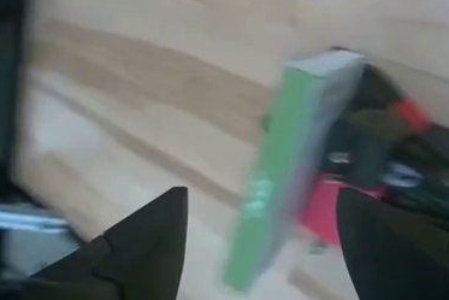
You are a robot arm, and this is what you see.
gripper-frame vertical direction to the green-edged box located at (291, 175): down
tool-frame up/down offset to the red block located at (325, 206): down by 2.3 inches
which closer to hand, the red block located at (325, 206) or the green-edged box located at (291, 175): the green-edged box
